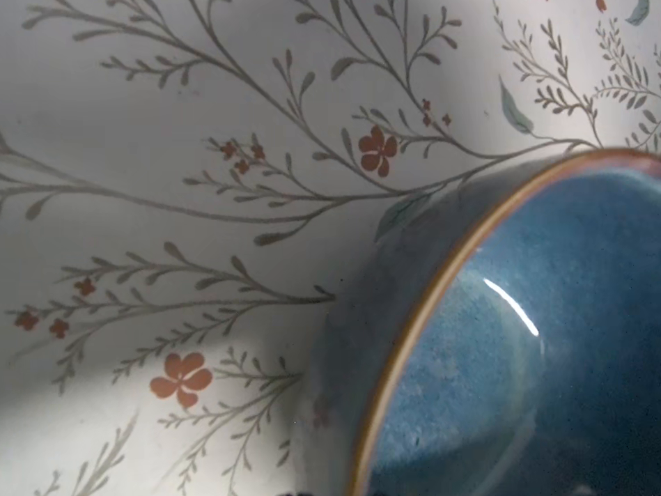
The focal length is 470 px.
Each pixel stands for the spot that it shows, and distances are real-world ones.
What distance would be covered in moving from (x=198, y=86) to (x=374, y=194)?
0.207ft

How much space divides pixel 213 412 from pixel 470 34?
0.15 metres

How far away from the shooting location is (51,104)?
0.354 ft

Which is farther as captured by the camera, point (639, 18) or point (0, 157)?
point (639, 18)

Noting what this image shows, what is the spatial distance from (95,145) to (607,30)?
9.38 inches

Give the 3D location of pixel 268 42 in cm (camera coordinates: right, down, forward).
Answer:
(-1.8, -5.6, 13.7)

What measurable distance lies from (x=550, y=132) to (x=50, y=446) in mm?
210

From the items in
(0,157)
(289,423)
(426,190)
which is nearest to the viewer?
(0,157)

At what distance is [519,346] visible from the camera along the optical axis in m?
0.15

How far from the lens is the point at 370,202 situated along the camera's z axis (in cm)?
15.6

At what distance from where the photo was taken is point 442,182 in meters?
0.17

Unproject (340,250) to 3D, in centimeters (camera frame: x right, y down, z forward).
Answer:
(0.3, 0.1, 15.0)

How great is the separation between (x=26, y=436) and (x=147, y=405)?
2.6 centimetres

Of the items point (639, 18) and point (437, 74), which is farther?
point (639, 18)

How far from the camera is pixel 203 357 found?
0.416 feet

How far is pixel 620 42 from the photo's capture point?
0.24m

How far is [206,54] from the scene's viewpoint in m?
0.13

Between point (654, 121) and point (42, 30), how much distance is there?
28.4 cm

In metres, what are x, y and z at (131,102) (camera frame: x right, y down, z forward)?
(-0.049, -0.034, 0.117)

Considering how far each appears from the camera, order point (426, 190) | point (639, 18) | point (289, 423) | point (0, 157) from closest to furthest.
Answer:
point (0, 157), point (289, 423), point (426, 190), point (639, 18)

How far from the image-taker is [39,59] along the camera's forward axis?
10.7cm

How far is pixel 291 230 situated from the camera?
14.1cm

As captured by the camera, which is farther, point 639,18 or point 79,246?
point 639,18
